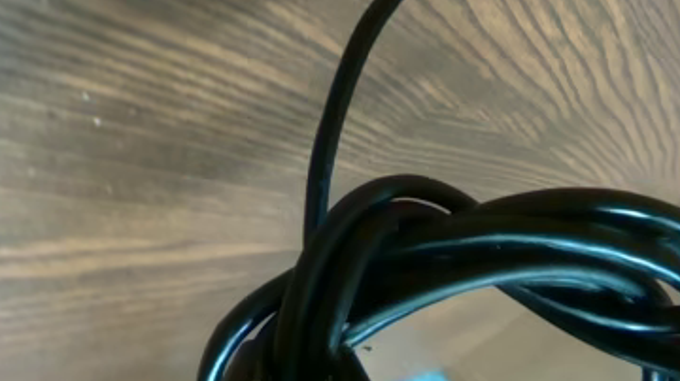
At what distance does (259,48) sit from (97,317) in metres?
0.14

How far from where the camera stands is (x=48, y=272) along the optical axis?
0.19 m

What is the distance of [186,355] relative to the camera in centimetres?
31.5

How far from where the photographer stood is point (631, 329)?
0.326 feet

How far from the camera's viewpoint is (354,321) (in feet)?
0.32

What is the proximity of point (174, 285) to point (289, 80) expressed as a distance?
0.11 metres

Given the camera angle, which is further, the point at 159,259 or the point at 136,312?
the point at 136,312

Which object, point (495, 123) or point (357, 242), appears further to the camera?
point (495, 123)

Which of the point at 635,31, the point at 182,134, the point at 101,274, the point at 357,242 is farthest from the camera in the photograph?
the point at 635,31

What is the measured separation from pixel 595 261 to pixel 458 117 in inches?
6.27

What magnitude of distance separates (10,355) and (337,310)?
0.18m

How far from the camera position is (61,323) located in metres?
0.22

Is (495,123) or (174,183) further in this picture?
(495,123)

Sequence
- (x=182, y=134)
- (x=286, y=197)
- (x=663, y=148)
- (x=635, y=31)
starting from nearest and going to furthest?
(x=182, y=134) → (x=286, y=197) → (x=635, y=31) → (x=663, y=148)

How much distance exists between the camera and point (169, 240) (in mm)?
213

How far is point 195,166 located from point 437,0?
0.09m

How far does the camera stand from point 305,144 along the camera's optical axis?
0.21 m

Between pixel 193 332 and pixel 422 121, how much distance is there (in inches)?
5.92

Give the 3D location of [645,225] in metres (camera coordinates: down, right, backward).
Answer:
(0.006, 0.050, -0.103)

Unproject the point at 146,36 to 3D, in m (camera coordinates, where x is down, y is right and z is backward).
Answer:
(-0.035, -0.044, -0.136)

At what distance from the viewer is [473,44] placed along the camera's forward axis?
213 mm

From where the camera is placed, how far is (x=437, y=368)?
35.10 inches

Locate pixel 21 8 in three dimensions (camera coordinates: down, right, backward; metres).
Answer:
(-0.035, -0.062, -0.114)
